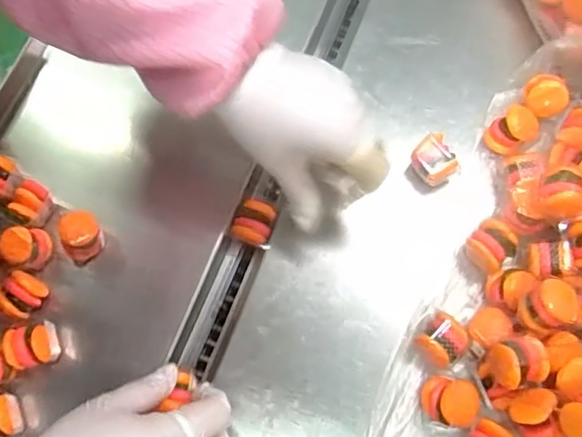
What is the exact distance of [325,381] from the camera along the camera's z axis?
1.340 feet

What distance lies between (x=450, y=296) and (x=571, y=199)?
0.345ft

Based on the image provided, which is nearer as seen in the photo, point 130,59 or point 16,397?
point 130,59

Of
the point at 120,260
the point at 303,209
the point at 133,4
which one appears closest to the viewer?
the point at 133,4

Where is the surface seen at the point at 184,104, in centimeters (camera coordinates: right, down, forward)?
(-6.4, -6.9, 34.8)

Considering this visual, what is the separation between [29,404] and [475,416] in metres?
0.32

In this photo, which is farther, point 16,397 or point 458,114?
point 458,114

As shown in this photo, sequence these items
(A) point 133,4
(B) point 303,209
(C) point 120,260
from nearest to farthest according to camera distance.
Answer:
(A) point 133,4
(B) point 303,209
(C) point 120,260

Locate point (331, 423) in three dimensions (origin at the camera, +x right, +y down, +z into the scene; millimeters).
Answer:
(28, 141, 397)

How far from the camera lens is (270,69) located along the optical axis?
0.35m

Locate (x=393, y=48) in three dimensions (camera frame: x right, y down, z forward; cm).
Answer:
(8.8, -14.5, 49.3)

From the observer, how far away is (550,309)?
13.97 inches

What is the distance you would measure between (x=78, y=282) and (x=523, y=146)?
1.162 ft

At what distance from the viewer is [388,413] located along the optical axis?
39.4cm

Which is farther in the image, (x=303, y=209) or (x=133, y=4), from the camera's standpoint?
(x=303, y=209)

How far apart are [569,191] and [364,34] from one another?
0.723ft

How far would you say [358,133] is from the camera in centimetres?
35.8

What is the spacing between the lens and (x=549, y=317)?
356 millimetres

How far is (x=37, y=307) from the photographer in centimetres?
43.0

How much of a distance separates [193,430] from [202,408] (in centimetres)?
1.6

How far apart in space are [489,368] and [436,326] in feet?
0.14

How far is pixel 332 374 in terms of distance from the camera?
410mm

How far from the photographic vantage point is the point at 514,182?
42.8 cm
